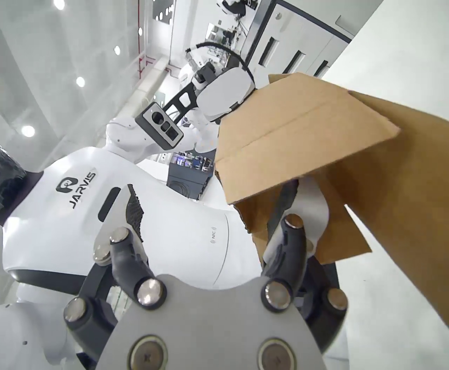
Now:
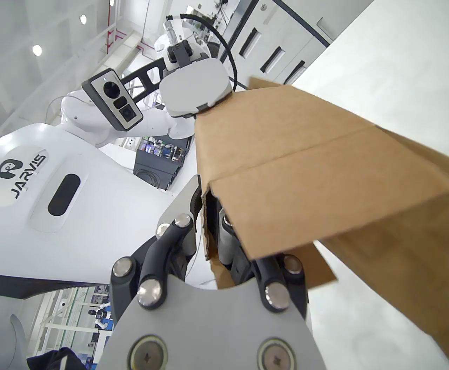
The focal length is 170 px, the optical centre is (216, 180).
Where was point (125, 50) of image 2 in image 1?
[155, 73]
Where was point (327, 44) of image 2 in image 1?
[348, 40]
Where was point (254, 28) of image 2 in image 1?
[271, 37]
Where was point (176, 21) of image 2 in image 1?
[194, 52]
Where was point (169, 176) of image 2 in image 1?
[199, 186]
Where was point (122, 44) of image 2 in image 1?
[152, 68]
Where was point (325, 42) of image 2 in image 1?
[346, 38]
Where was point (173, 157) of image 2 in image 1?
[203, 168]
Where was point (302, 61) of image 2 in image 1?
[325, 61]
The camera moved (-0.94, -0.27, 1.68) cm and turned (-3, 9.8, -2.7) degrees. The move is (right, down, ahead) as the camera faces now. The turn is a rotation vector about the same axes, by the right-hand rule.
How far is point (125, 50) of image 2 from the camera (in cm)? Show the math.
Same point in image 1: (155, 73)
Lens distortion: too large to triangulate
Estimated depth ≈ 568.1 cm
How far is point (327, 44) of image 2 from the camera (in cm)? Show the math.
Same point in image 1: (348, 40)
Lens distortion: too large to triangulate
Estimated depth ≈ 64.0 cm
